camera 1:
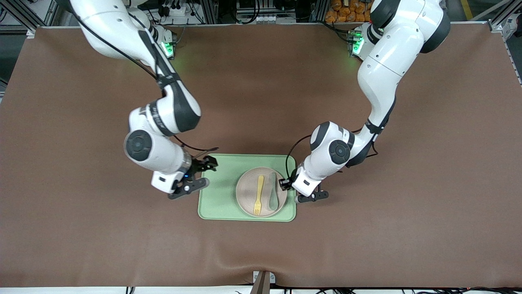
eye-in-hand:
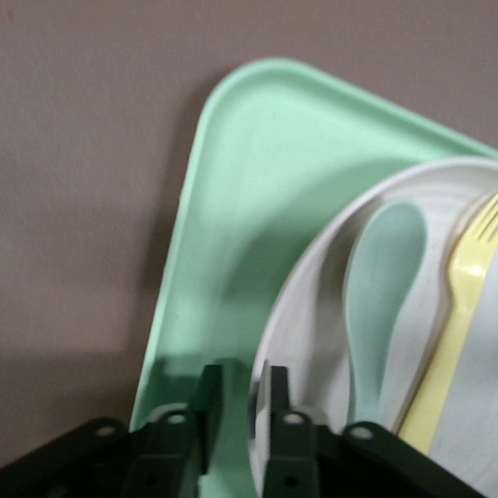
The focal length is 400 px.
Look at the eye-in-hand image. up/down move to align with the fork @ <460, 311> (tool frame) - 32 millimeters up
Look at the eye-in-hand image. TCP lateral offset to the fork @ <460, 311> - 101 millimeters to the right
